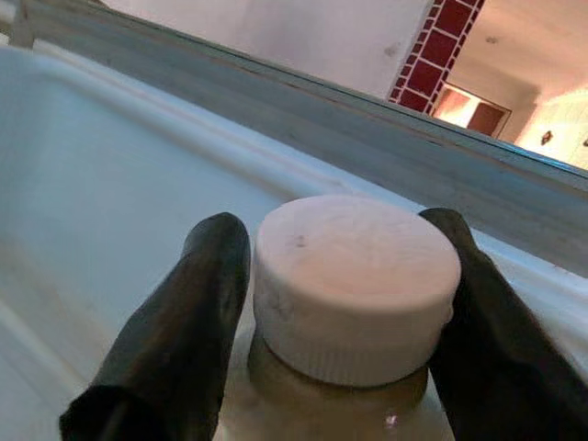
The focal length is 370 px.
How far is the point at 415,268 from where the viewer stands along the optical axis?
64 mm

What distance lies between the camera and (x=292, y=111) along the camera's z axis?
0.564ft

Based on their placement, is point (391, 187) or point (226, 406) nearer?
point (226, 406)

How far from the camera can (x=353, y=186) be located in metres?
0.157

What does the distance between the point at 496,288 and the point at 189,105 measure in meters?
0.172

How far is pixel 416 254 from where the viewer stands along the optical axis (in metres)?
0.068

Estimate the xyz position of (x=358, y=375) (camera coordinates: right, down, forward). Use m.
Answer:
(0.011, 0.027, 0.063)

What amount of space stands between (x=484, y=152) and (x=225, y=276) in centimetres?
11.5

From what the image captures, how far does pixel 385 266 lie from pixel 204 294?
0.031 metres

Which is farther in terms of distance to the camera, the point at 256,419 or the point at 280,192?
the point at 280,192

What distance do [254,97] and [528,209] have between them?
4.99 inches

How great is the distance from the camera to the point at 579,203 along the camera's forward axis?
5.02 inches

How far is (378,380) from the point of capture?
6.4 centimetres

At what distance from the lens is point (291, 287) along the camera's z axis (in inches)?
2.38

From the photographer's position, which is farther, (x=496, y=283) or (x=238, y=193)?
(x=238, y=193)

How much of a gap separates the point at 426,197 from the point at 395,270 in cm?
9.3

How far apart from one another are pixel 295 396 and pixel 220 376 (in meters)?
0.014

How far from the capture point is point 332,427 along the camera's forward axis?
0.066 metres

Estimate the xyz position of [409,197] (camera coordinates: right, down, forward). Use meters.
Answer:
(0.048, -0.008, 0.151)

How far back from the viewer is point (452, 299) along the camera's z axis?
2.52 inches

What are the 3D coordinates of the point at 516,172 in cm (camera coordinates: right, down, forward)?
(8.2, -1.6, 13.4)
